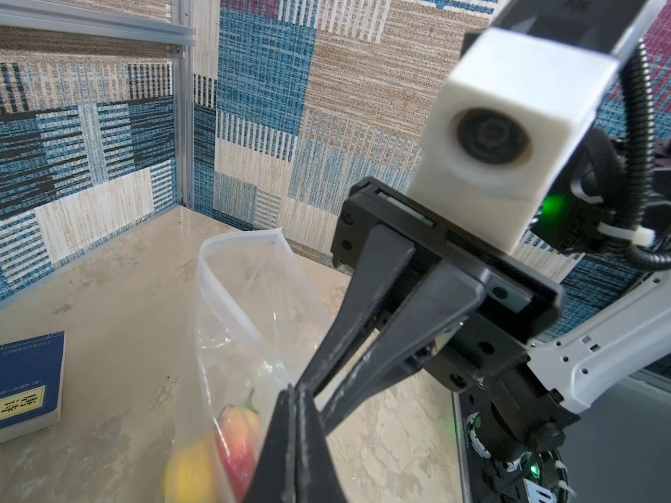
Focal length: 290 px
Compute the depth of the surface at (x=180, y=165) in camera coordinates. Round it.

About 0.72 m.

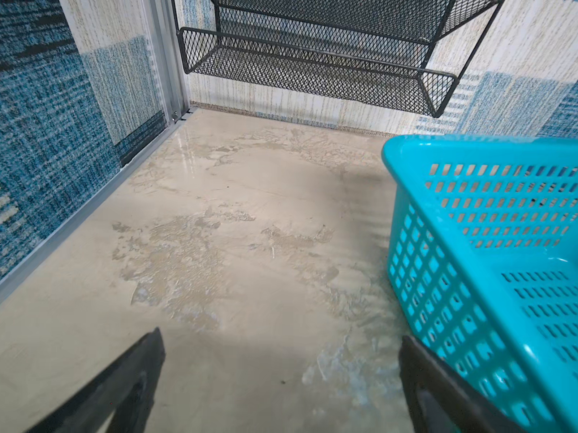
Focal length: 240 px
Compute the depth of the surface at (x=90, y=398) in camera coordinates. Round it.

About 0.06 m.

